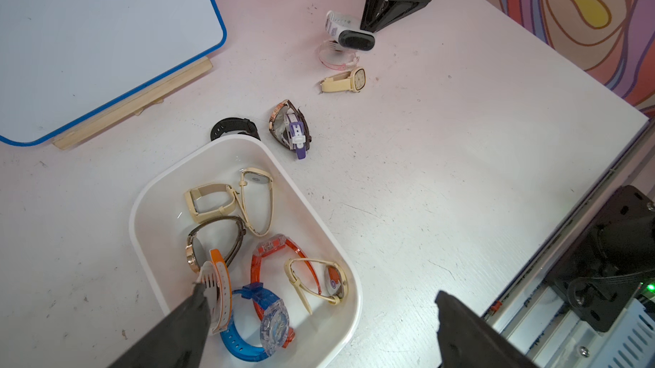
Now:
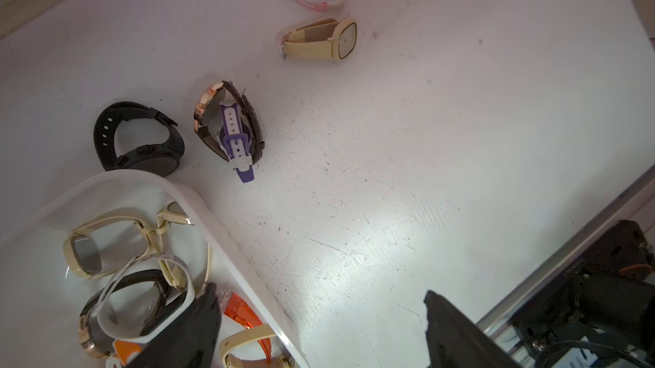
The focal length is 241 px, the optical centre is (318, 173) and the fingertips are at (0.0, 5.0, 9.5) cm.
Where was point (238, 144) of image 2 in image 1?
[297, 128]
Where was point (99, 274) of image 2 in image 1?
[201, 215]
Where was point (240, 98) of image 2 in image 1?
[297, 110]
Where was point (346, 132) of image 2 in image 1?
[366, 133]
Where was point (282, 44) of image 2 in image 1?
[319, 86]
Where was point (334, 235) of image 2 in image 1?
[365, 201]
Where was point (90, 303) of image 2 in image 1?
[195, 230]
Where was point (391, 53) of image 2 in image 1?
[389, 87]
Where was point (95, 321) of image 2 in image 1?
[197, 242]
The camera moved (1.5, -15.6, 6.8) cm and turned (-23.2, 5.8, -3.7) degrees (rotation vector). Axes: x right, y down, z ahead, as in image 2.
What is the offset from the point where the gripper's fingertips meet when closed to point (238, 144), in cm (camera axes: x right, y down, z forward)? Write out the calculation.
In image 1: (297, 128)
Lens distortion: small
Without the rotation = (297, 128) rotated by (23.2, -5.8, 3.7) degrees = (273, 7)
Disparity in y = 7 - 144 = -137 px
Pixels from centre = 7 - 173 = -166 px
Depth = (focal length · move down - pixels from centre · move ahead) / disparity = (241 · (-15.6) - (-166) · 6.8) / (-137) = (-3759.6 - (-1128.8)) / (-137) = -2630.8 / (-137) = 19.2 cm
Right of the camera ≈ -6.4 cm
Down from the camera ≈ -2.1 cm
Offset = (right, down, depth) - fingertips = (-6.4, -2.1, 19.2) - (0.0, 5.0, 9.5) = (-6.4, -7.1, 9.7) cm
Would the fingertips close on that exact spot? no
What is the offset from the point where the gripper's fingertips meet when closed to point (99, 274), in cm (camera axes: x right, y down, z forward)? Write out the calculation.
In image 1: (201, 215)
Lens distortion: small
Without the rotation = (201, 215) rotated by (23.2, -5.8, 3.7) degrees = (167, 106)
Disparity in y = 106 - 274 = -168 px
Pixels from centre = 106 - 173 = -67 px
Depth = (focal length · move down - pixels from centre · move ahead) / disparity = (241 · (-15.6) - (-67) · 6.8) / (-168) = (-3759.6 - (-455.6)) / (-168) = -3304 / (-168) = 19.7 cm
Right of the camera ≈ -18.0 cm
Down from the camera ≈ 7.8 cm
Offset = (right, down, depth) - fingertips = (-18.0, 7.8, 19.7) - (0.0, 5.0, 9.5) = (-18.0, 2.8, 10.2) cm
Would the fingertips close on that exact spot? no
